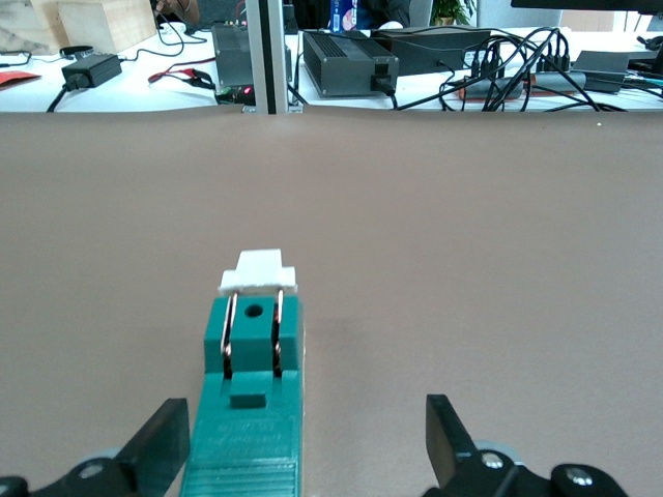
Estimate depth: the switch at pixel (249, 415). Answer in centimetres. Digits only.
Answer: 15.7
Estimate depth: the spot at (142, 376). Answer in centimetres. Digits only.
Answer: 20.9
Estimate depth: the spot at (608, 409). Answer in centimetres. Digits only.
Answer: 19.7
Estimate depth: the spot at (253, 68). Answer in centimetres. Digits only.
Answer: 47.4
Estimate depth: the spot at (202, 168). Answer in centimetres. Digits only.
Answer: 39.9
Estimate depth: the spot at (204, 192). Answer in centimetres. Digits only.
Answer: 36.1
